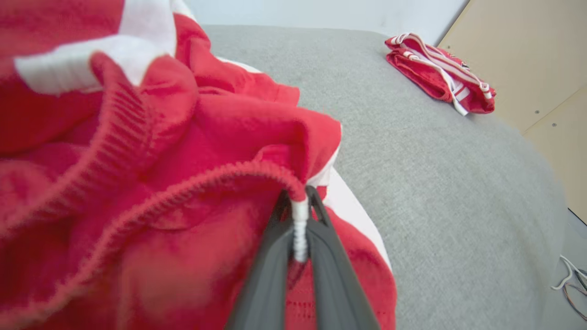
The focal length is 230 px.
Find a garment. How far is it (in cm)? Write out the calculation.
Pixel: (434, 69)
Edges: (384, 42), (494, 106)
Apparent size = sqrt((494 - 384)**2 + (106 - 42)**2) = 127 px
True size ~ 17.7 cm
Distance = focal length * true size / apparent size = 230 * 17.7 / 127 = 32.1 cm
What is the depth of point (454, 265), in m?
0.135
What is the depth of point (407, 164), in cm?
18.4
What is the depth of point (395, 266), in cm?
12.4
